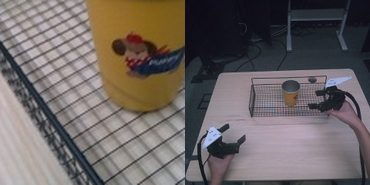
Of the surface at (155, 138) and the cup at (150, 6), which one is farther from the camera?
surface at (155, 138)
For the log: distance between the cup at (150, 6) and the surface at (60, 19) in millimetres?
176
Along the viewing direction, how far away is the surface at (156, 63) in millimetres?
204
please estimate depth for the surface at (70, 101)
Report lengths in millimetres.
266
quick q: the surface at (156, 2) farther from cam than the surface at (135, 171)?
Nope.
Is the surface at (60, 19) further back in the scene than the surface at (153, 77)?
Yep.
What distance separates the surface at (135, 171) from the surface at (70, 101) in millimetres?
74
Estimate, in the real 3D scene, the distance from the surface at (156, 63) to the surface at (155, 138). Report lengths in millimetres.
62
